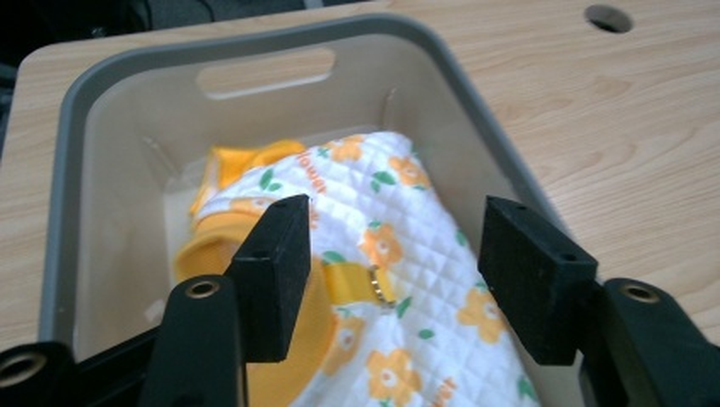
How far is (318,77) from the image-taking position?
9.27 inches

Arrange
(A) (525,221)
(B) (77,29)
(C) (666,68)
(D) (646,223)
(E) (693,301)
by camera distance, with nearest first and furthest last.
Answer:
(A) (525,221) < (E) (693,301) < (D) (646,223) < (C) (666,68) < (B) (77,29)

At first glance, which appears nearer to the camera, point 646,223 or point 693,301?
point 693,301

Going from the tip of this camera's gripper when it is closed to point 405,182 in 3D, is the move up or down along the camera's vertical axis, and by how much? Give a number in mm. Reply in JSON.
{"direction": "up", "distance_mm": 20}

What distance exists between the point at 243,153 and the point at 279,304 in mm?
176

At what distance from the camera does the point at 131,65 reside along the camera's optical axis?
0.191 m

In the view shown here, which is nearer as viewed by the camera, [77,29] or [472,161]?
[472,161]

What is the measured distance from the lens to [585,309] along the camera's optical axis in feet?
0.235

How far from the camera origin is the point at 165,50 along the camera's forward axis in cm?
19.3

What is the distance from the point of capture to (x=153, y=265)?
20.4 cm

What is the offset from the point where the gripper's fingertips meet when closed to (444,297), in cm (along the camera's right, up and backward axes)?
(3.3, -4.1, -7.5)

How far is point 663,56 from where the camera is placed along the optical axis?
35.3 centimetres

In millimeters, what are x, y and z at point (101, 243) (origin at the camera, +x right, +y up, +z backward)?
(-114, -17, -161)

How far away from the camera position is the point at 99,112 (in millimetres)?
184

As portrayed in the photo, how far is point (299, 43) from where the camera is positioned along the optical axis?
20.9 centimetres

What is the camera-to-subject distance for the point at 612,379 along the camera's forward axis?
6.3cm

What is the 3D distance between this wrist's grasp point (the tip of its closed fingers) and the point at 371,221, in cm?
10.5

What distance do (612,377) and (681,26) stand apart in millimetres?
478

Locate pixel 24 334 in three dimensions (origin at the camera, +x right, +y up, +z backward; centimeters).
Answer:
(-18.3, -7.2, -20.0)

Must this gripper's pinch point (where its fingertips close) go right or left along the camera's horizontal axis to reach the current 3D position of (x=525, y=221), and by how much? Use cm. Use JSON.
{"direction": "right", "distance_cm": 2.9}

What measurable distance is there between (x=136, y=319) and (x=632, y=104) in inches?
15.63

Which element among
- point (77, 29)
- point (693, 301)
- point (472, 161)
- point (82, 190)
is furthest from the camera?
point (77, 29)

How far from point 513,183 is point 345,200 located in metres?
0.095

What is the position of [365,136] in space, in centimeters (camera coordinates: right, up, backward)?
(0.3, 4.2, -22.9)

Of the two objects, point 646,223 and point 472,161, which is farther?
point 646,223

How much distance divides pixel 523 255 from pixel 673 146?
0.310 metres

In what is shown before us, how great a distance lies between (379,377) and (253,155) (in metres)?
0.146
